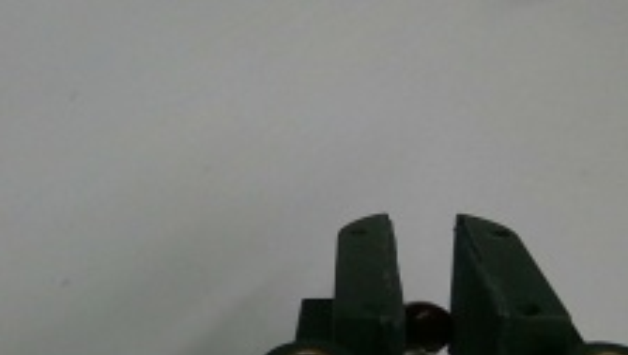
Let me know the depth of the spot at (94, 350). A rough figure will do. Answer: 16 centimeters.
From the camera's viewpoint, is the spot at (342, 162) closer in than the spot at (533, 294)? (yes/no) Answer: No.
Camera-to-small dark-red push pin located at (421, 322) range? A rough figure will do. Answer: 10 centimeters.
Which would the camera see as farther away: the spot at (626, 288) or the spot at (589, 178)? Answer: The spot at (589, 178).
